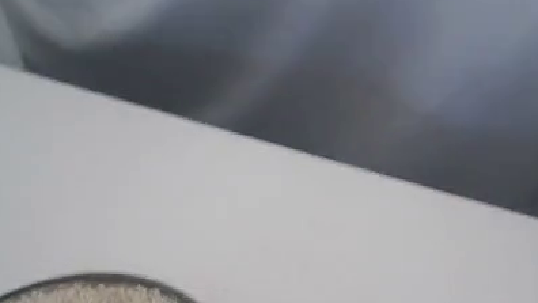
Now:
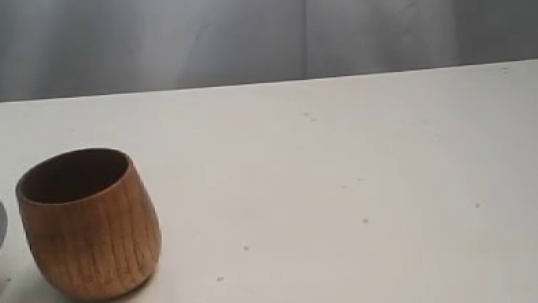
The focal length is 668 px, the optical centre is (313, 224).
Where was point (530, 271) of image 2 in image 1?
out of view
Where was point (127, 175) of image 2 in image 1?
out of view
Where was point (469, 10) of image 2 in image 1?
out of view
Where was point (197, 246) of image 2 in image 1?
out of view
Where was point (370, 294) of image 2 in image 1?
out of view
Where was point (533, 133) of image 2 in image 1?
out of view
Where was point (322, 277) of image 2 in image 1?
out of view
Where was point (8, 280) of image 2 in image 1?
out of view
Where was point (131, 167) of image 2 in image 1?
out of view
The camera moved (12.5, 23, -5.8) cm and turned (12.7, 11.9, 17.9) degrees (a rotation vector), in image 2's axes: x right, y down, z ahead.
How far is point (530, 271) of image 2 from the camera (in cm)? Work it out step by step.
Match in image 1: out of view, so can't triangulate
Depth by eye ≈ 40.4 cm
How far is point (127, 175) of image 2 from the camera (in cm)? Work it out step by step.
Match in image 1: out of view, so can't triangulate
Depth by eye ≈ 38.6 cm
